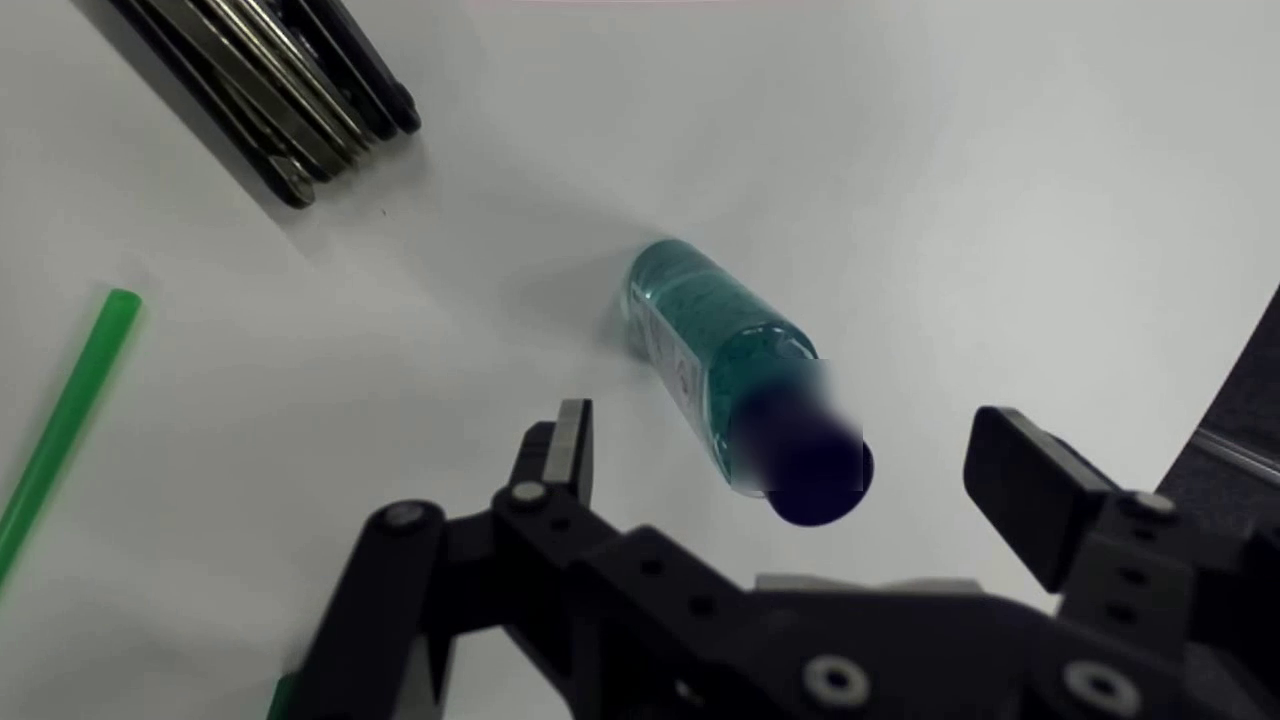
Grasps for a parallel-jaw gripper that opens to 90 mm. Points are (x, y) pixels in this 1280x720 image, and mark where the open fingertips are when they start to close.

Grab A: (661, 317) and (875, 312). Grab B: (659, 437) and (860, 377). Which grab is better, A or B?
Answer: B

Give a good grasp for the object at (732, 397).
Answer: [[628, 393], [885, 392]]

